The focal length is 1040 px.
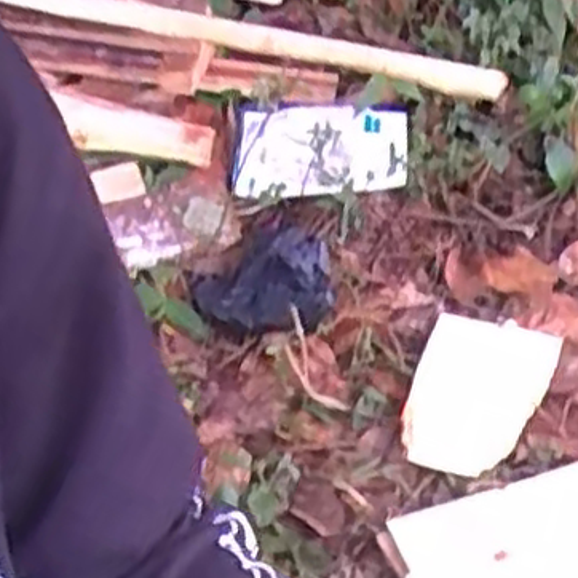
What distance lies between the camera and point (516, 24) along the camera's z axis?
114.0 cm

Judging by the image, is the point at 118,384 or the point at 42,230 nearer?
the point at 42,230

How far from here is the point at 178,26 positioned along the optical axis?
1.072m

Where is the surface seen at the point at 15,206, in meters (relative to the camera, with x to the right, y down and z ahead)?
(-0.075, -0.023, 0.291)

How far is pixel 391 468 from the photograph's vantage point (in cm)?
88.0

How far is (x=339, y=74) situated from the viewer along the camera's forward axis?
124.5 centimetres

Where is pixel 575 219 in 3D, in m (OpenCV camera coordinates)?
(0.324, -0.079, 1.153)

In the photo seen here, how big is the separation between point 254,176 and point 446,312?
0.267 metres

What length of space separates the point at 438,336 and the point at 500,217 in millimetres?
190

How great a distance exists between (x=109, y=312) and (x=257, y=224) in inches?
32.08

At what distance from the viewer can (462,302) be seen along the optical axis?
3.463 feet

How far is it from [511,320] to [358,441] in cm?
21.3

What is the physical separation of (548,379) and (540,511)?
217 millimetres

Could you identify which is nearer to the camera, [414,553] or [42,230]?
[42,230]

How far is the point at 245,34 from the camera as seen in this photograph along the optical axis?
3.353 ft

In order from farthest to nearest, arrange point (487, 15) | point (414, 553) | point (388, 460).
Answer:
point (487, 15) > point (388, 460) > point (414, 553)

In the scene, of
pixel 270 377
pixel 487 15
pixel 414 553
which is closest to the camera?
pixel 414 553

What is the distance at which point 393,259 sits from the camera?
1108 millimetres

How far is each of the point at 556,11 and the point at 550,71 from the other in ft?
0.376

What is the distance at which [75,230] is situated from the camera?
309 mm

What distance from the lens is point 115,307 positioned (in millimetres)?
331

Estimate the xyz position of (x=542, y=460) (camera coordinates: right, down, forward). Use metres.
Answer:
(0.214, 0.146, 0.864)

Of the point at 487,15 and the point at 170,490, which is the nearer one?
the point at 170,490
